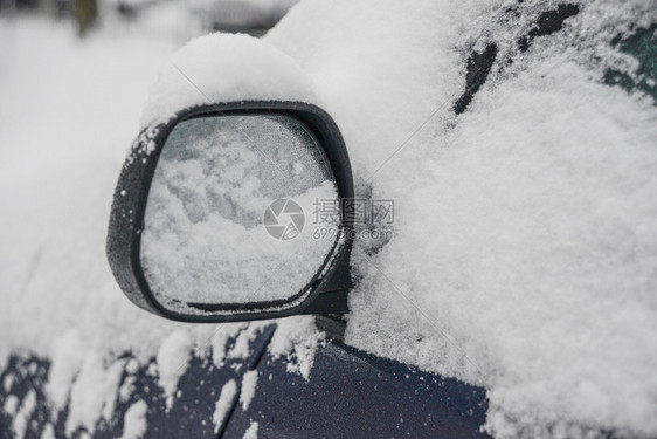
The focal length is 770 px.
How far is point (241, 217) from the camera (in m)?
0.688
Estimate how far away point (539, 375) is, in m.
0.577
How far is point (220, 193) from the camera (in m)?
0.673
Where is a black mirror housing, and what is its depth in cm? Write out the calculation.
Location: (137, 199)
Edge pixels: (111, 215), (352, 225)
Span in pixels = sqrt((352 - 111)^2 + (225 - 215)^2) = 241 px
Physical span ≈ 19.4 cm
Depth = focal length * physical span / span in pixels = 770 * 19.4 / 241 = 62.0 cm
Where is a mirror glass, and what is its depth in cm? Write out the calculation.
Location: (239, 213)
Edge pixels: (157, 297), (311, 134)
Span in pixels = sqrt((311 - 157)^2 + (297 - 134)^2) = 224 px
Physical span ≈ 20.0 cm
Depth = focal length * physical span / span in pixels = 770 * 20.0 / 224 = 68.8 cm
